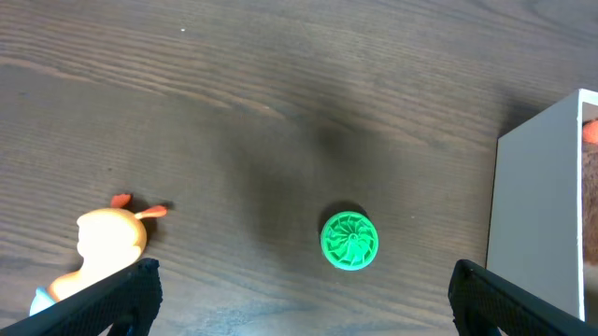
How far are the pincers' tips from the yellow duck toy in mm? Roughly is fine. Use a full sentence. Answer: From the fingertips, the distance to the yellow duck toy comes to 224 millimetres.
